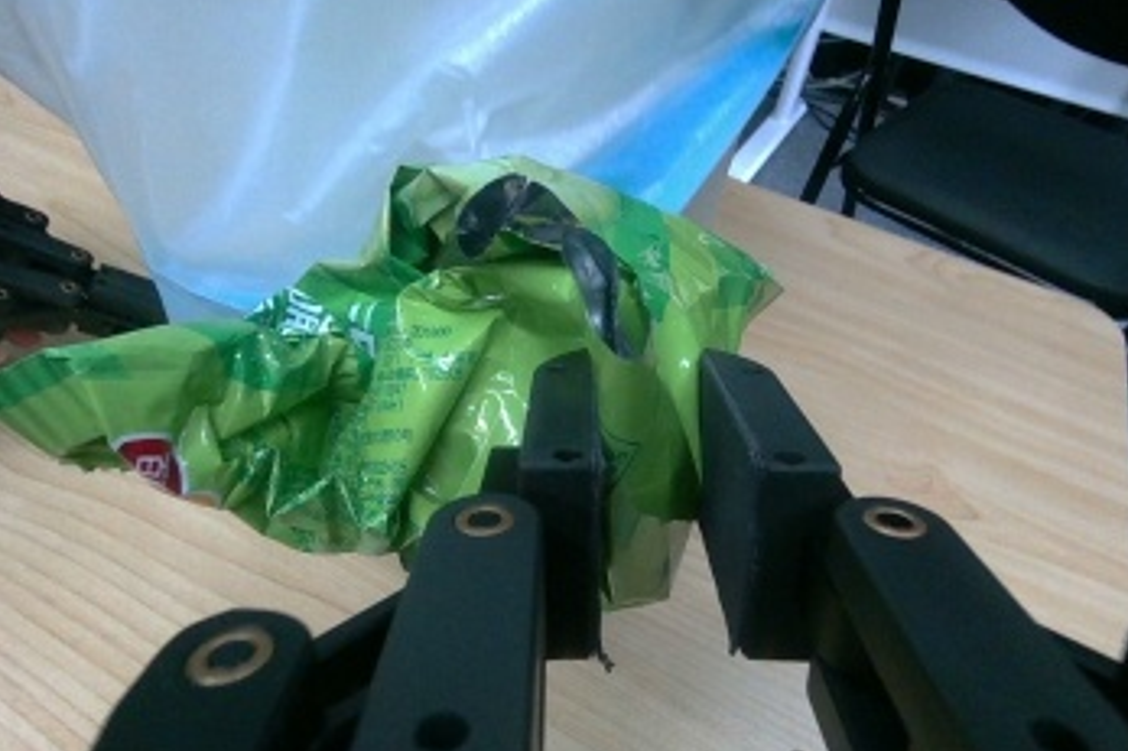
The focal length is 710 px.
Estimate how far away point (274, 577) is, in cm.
24.3
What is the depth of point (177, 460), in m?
0.09
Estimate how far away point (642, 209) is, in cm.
11.7
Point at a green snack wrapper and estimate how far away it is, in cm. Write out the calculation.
Pixel: (316, 414)
Edge pixels: (296, 547), (436, 166)
Apparent size = sqrt((436 - 296)**2 + (547 - 166)**2) = 406 px
Physical size ~ 6.2 cm
Distance = focal length * physical size / apparent size = 710 * 6.2 / 406 = 10.8 cm
